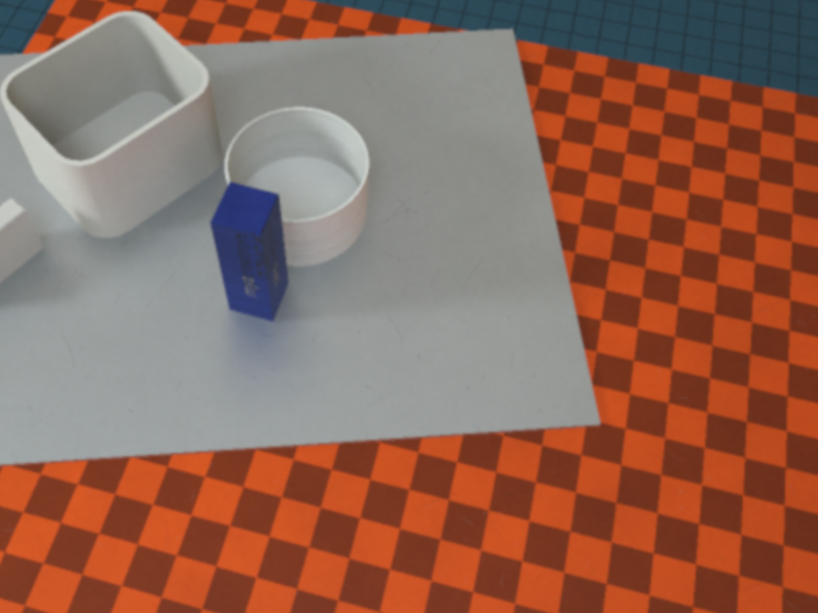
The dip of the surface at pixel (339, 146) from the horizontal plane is 89°.
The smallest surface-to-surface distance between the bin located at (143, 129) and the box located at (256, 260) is 7.4 centimeters.
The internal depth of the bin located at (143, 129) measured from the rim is 7.2 centimeters.
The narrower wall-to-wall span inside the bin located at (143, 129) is 8.5 centimeters.
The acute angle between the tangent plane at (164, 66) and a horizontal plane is 90°.
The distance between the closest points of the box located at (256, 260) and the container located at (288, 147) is 1.1 centimeters.
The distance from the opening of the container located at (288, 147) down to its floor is 4.7 centimeters.
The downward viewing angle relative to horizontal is 61°.
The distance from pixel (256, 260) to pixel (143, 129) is 11.0 centimeters.
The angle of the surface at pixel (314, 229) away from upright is 1°.
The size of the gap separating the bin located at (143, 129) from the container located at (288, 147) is 2.2 centimeters.
